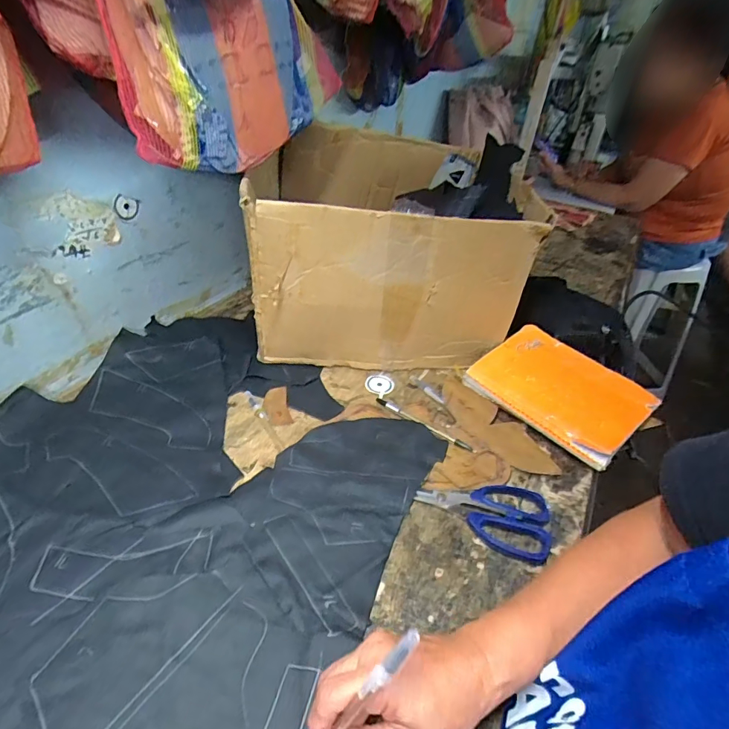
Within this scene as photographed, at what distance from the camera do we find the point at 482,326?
1.991ft

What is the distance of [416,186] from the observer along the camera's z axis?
0.809 metres

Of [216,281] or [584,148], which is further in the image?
[584,148]

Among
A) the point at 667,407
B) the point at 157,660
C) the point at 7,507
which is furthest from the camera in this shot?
the point at 667,407

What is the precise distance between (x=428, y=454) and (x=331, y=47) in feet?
2.320

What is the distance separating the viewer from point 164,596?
14.54 inches

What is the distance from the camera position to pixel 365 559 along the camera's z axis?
16.21 inches

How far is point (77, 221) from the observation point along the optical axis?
52.6cm

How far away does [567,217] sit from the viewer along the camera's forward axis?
1.154 metres

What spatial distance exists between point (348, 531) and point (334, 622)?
0.084 metres

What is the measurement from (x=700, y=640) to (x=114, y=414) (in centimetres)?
56.2

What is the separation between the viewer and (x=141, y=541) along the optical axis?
40.8 centimetres

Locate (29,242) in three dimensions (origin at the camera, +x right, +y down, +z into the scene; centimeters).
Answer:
(-36.8, -13.4, 48.6)

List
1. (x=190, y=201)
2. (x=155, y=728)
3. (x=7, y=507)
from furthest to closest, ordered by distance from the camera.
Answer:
(x=190, y=201), (x=7, y=507), (x=155, y=728)

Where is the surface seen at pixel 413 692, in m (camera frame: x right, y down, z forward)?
(0.029, 0.194, 0.261)

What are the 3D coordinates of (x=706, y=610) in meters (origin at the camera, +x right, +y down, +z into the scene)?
(0.157, 0.113, 0.203)

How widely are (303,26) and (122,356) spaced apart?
0.462 m

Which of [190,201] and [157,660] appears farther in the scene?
[190,201]

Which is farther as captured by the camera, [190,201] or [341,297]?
[190,201]

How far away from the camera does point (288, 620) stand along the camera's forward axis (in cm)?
36.9

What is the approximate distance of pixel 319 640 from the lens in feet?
1.171

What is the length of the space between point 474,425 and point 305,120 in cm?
43.3

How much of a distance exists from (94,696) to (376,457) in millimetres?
309
